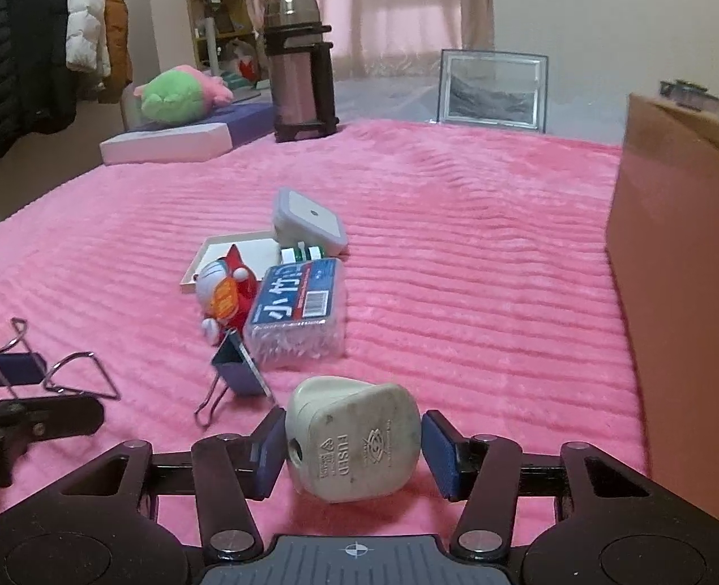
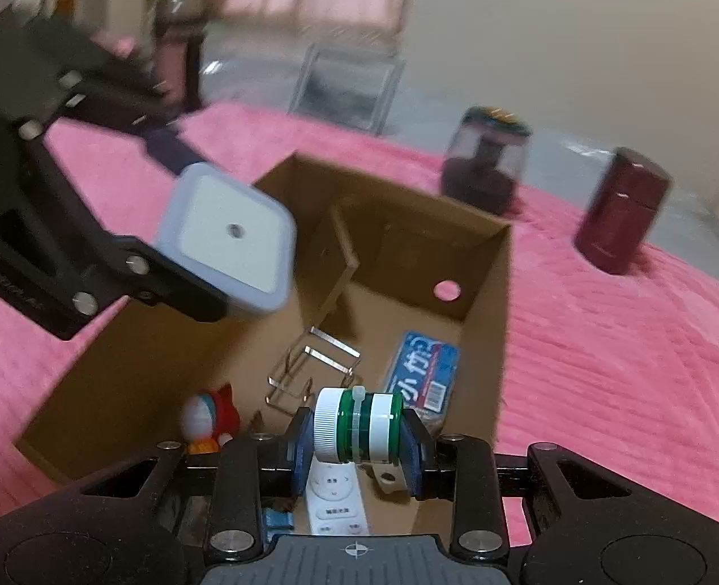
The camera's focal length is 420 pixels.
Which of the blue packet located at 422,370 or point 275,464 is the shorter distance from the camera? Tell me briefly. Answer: Point 275,464 is the nearer one.
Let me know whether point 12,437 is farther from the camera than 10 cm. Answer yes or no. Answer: yes
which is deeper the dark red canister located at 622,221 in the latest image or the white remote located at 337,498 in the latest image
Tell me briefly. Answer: the dark red canister
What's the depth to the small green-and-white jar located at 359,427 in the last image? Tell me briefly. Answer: About 13.1 cm from the camera.
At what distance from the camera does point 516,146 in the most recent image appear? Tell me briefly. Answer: Roughly 56.9 cm.
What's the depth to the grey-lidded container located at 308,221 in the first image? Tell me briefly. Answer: The camera is 33.1 cm from the grey-lidded container located at 308,221 in the first image.
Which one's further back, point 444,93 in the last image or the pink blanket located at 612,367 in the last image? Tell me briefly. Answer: Point 444,93 in the last image sits farther back.
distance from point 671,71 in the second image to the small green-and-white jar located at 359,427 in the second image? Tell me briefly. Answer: I'd say 146.2 cm.
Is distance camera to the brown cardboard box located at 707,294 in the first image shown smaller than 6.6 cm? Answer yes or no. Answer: no
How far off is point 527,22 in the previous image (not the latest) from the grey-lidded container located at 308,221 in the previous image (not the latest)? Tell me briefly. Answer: Looks like 117.7 cm.
